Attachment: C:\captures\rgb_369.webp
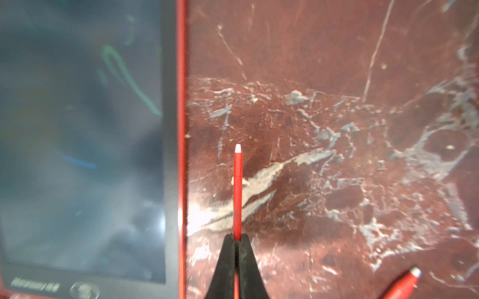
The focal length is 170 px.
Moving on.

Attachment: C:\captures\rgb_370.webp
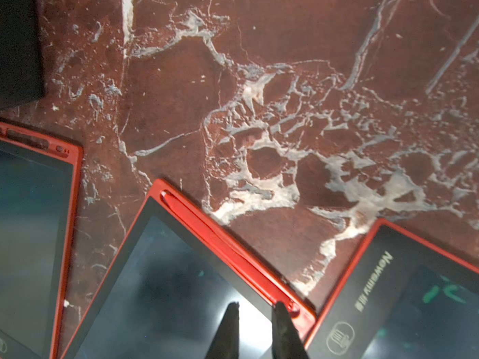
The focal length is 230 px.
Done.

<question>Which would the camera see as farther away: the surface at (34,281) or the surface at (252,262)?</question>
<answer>Measured from the camera, the farther of the surface at (34,281) and the surface at (252,262) is the surface at (34,281).</answer>
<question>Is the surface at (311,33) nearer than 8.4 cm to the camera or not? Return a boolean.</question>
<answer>False</answer>
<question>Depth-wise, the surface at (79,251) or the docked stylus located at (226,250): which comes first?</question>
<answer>Of the two, the surface at (79,251) and the docked stylus located at (226,250), the one nearest the camera is the docked stylus located at (226,250).</answer>
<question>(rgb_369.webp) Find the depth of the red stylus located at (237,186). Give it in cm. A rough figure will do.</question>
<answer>The red stylus located at (237,186) is at a depth of 9 cm.</answer>
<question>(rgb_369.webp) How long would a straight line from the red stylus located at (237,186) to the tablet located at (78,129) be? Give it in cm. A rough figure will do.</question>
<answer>The 3D distance between the red stylus located at (237,186) and the tablet located at (78,129) comes to 10 cm.</answer>
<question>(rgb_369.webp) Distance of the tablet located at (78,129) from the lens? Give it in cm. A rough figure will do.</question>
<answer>The tablet located at (78,129) sits 10 cm from the camera.</answer>
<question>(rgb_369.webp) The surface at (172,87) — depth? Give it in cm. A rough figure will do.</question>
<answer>The surface at (172,87) sits 9 cm from the camera.</answer>
